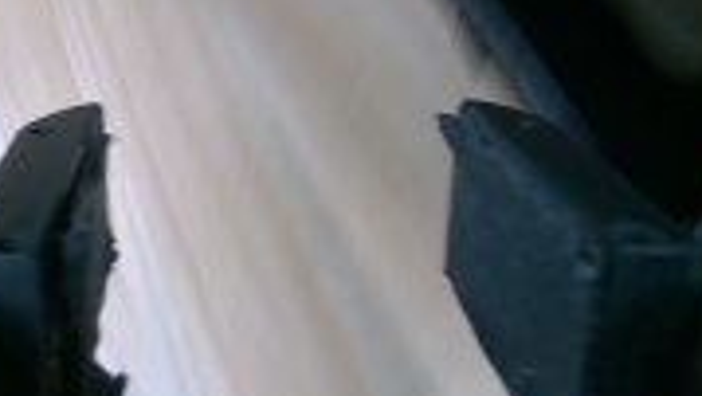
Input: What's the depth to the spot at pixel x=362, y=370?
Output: about 17.7 cm
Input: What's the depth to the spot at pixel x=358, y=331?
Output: about 17.9 cm
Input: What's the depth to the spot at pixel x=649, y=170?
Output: about 18.0 cm
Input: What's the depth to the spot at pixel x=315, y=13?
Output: about 20.1 cm
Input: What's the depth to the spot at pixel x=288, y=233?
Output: about 18.5 cm
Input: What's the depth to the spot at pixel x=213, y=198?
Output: about 18.7 cm
